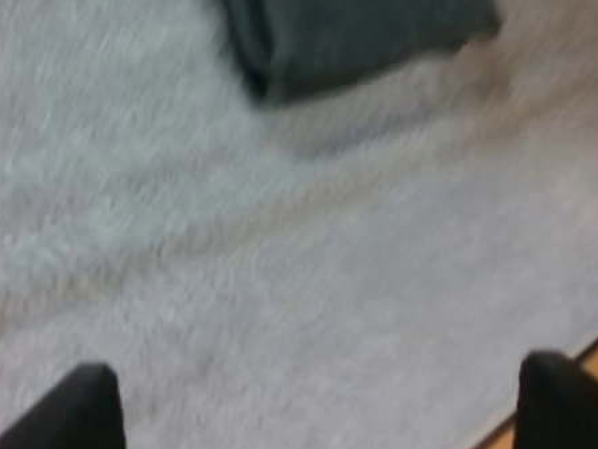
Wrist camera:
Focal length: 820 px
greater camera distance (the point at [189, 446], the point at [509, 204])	the point at [509, 204]
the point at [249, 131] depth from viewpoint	335 mm
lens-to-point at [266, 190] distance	336 mm
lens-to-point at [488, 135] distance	425 mm
